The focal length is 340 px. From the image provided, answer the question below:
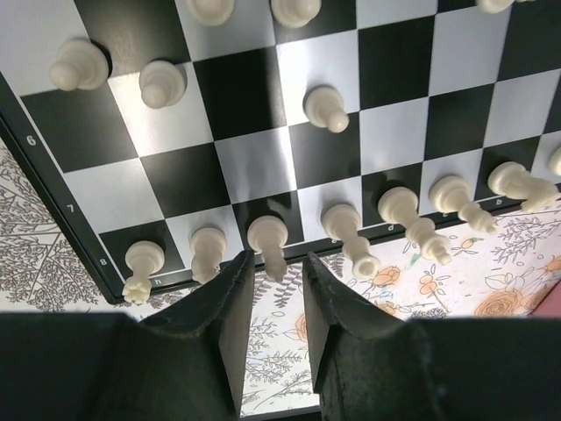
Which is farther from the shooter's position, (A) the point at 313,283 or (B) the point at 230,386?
(A) the point at 313,283

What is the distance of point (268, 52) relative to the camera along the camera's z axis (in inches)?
5.02

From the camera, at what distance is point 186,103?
133 millimetres

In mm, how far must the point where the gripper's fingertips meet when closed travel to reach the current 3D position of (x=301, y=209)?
31

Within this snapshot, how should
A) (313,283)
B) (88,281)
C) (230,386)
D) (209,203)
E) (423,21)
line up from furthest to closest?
(88,281) > (209,203) > (423,21) > (313,283) > (230,386)

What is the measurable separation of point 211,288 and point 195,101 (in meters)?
0.075

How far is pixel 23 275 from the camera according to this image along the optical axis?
0.182 meters

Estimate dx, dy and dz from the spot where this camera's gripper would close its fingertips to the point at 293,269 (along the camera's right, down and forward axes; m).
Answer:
(0.009, 0.015, 0.064)

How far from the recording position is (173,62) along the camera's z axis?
0.407 feet

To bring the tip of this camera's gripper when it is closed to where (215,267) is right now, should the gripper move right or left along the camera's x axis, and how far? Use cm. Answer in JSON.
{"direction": "left", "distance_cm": 2.8}

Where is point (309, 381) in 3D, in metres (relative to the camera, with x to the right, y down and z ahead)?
(0.024, 0.142, 0.286)

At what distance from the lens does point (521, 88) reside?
15.4 cm

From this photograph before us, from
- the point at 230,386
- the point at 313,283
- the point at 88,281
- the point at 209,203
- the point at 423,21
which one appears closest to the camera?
the point at 230,386

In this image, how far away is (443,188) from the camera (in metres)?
0.170

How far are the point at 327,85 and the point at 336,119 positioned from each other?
0.077 feet

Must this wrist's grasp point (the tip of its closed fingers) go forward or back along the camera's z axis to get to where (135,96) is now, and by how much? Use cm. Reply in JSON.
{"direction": "back", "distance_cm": 2.1}

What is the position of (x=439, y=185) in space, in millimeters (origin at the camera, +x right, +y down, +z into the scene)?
(80, -14, 172)

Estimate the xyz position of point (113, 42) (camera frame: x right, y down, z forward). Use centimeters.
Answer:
(-5.8, -5.9, 11.8)

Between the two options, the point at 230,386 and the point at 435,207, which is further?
the point at 435,207

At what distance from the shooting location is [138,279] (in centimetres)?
14.7

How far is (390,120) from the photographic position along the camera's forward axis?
151 mm

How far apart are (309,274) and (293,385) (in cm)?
21.0

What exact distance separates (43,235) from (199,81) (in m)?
0.116

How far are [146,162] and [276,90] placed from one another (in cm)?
6.1

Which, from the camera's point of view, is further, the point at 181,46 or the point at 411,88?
the point at 411,88

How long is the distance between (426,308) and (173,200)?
205mm

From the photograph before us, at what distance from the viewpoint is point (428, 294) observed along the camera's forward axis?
0.818 feet
